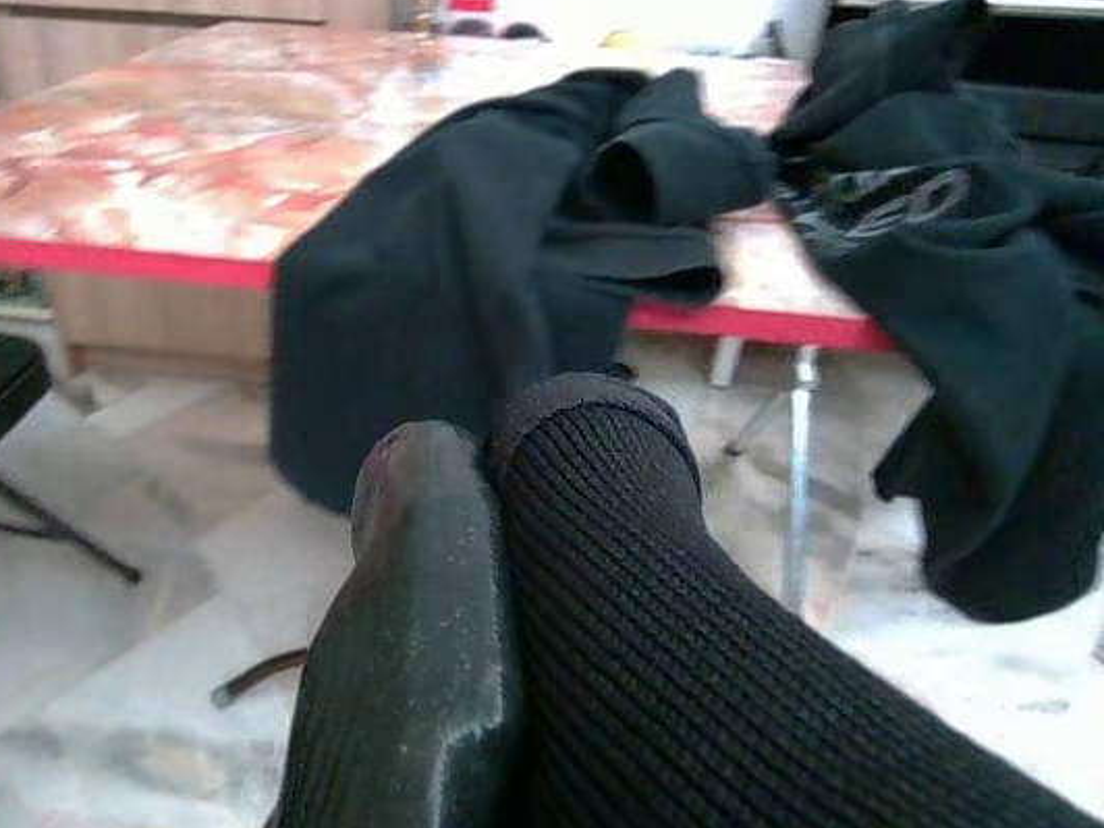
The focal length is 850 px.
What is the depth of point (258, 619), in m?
1.138
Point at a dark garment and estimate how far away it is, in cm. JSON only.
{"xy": [710, 750], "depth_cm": 5.7}
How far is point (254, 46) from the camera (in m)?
0.960
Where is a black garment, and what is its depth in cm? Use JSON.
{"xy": [478, 268], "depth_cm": 41.3}
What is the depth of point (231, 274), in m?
0.439
